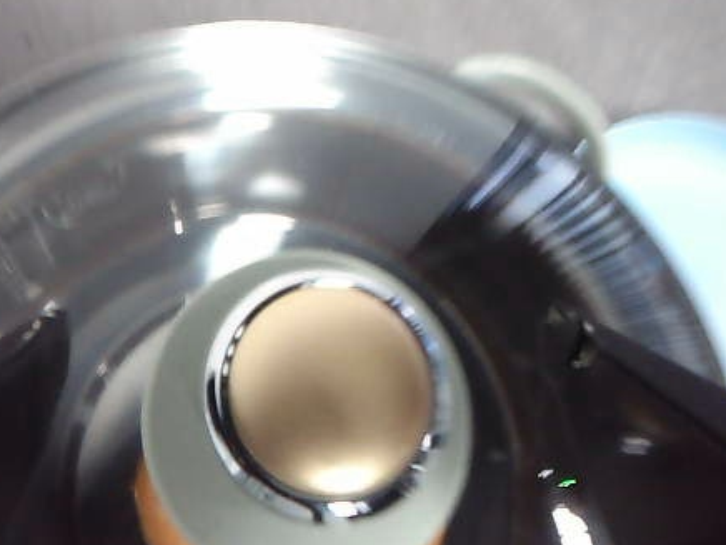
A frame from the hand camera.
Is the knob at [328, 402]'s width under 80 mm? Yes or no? Yes
